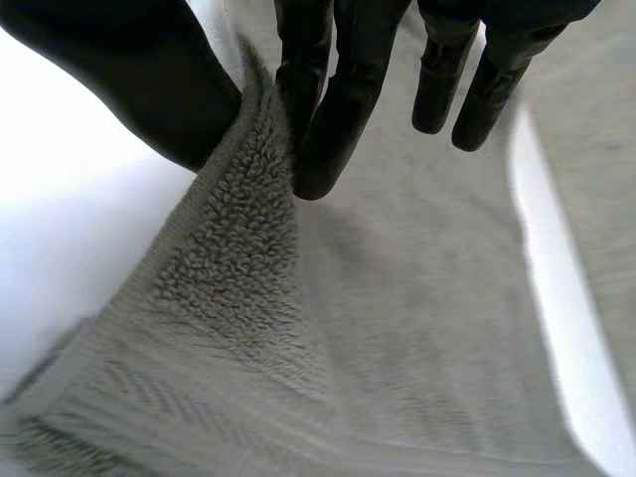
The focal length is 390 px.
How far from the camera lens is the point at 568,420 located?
402 millimetres

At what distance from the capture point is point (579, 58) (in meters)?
0.736

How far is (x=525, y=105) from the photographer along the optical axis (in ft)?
2.581

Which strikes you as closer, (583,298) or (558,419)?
(558,419)

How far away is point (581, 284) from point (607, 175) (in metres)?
0.188

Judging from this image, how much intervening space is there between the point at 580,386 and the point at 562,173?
1.268ft

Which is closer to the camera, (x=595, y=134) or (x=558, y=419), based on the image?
(x=558, y=419)

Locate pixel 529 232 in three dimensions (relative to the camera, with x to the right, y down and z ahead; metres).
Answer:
(0.293, -0.004, 0.532)

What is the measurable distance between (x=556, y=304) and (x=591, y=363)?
8.5 centimetres

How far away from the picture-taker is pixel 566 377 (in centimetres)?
43.6

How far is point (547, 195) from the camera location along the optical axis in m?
0.648

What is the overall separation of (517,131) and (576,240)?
21.1cm

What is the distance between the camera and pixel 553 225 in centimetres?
60.6

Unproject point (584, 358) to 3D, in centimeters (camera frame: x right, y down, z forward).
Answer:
(33.7, 15.3, 48.3)

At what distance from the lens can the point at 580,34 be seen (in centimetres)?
75.3

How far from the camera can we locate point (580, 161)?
662 mm

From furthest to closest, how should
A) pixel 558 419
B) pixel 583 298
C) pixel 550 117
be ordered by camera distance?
pixel 550 117
pixel 583 298
pixel 558 419

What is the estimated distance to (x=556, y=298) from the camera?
501 millimetres

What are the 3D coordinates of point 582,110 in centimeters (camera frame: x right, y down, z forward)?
(48.0, -22.3, 69.4)

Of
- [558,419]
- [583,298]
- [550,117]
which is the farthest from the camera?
[550,117]

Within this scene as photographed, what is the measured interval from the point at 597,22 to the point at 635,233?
0.441 metres

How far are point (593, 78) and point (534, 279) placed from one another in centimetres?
46.6
